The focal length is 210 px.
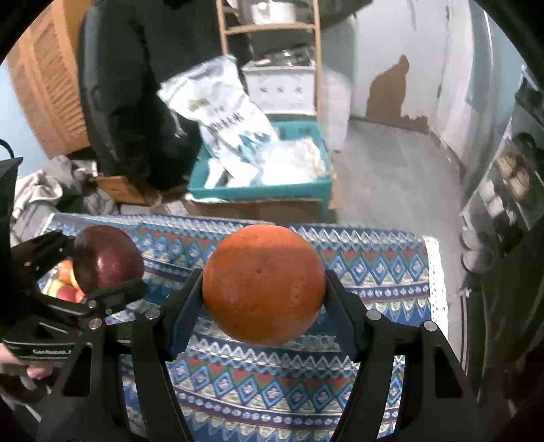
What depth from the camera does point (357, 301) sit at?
3.26 inches

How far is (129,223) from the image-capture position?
411mm

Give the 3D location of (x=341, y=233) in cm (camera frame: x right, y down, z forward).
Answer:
(13.0, 2.3, 33.2)

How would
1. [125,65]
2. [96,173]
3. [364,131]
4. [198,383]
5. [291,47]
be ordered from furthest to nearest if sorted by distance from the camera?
[364,131] → [96,173] → [291,47] → [125,65] → [198,383]

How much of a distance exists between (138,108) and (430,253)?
29.67 inches

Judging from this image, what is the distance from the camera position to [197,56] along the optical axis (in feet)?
1.449

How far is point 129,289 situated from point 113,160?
705mm

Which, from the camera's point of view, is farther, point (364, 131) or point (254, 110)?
point (364, 131)

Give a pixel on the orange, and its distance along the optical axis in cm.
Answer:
(263, 283), 9.1 cm

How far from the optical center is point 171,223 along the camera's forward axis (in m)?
0.385

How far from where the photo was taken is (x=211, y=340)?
0.275m

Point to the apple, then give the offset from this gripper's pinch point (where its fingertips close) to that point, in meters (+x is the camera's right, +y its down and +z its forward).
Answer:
(107,258), offset (-0.110, -0.009, -0.013)

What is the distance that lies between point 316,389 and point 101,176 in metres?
1.218

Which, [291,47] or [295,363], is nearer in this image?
[295,363]

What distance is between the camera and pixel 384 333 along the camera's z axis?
2.42 inches

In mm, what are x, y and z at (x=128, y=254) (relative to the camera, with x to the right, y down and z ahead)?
(-100, 25, 131)

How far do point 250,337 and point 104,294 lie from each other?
3.92 inches

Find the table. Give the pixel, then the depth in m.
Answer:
[374,272], 0.298 m

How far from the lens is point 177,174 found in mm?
864

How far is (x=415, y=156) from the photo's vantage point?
1015 mm
